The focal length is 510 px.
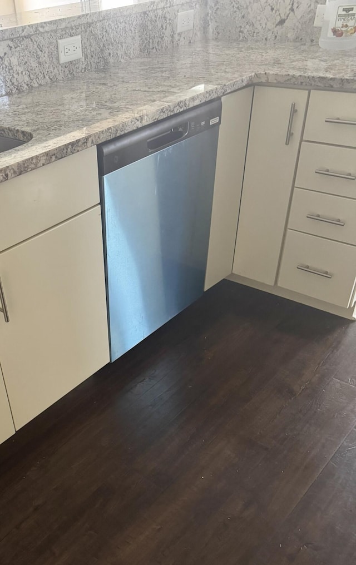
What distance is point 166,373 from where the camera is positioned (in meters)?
1.86

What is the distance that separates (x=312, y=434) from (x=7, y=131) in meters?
1.29

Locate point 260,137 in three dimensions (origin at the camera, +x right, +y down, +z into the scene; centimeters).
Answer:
(32, -56, 197)

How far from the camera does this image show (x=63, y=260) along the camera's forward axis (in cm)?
137

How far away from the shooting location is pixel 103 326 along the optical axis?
162cm

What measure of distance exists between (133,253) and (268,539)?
894 millimetres

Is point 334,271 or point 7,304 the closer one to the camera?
point 7,304

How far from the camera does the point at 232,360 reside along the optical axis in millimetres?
1934

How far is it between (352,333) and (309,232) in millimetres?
453

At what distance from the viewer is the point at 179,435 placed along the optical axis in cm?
162

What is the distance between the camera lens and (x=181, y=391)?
1782mm

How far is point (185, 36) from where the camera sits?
2.37 m

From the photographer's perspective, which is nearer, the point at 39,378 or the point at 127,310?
the point at 39,378

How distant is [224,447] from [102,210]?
32.0 inches

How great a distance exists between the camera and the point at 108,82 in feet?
5.85

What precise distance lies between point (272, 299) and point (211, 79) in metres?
0.99

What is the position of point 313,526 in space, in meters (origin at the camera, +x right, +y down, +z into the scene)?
(0.36, 0.65, 1.37)

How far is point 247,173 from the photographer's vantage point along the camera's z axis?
2.07m

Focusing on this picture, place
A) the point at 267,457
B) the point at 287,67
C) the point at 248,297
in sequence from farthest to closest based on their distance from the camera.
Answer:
the point at 248,297, the point at 287,67, the point at 267,457

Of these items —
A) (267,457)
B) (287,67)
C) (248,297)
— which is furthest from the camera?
(248,297)

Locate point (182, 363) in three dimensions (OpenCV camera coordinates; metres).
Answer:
(0.02, 0.30, 1.91)

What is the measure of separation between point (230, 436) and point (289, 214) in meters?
0.91
